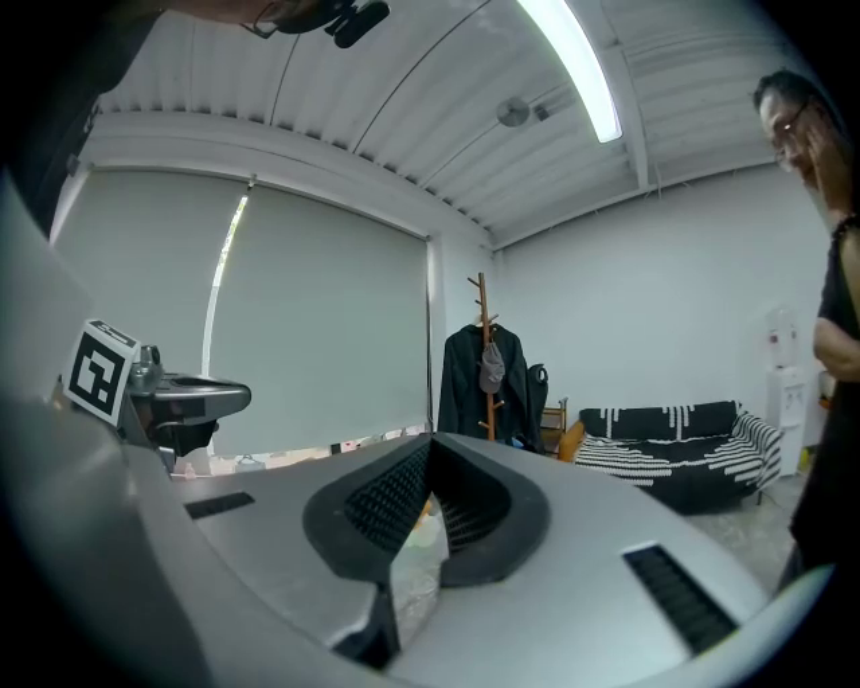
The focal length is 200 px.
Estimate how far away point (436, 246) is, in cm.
228.1
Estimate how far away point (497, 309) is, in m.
2.819
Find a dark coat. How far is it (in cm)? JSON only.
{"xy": [462, 376], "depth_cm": 118.6}
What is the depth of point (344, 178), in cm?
151.6
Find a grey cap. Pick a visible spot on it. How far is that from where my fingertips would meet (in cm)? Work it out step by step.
Where the fingertips would meet: at (418, 434), depth ≈ 10.7 cm
Grey cap: at (492, 366), depth ≈ 110.3 cm
Ahead = object depth - fingertip depth = 110.3 - 10.7 = 99.6 cm
Right of the fingertips ≈ 35.3 cm
Down from the fingertips ≈ 9.9 cm
Distance = √(ahead² + right² + down²) = √(99.6² + 35.3² + 9.9²) = 106.1 cm
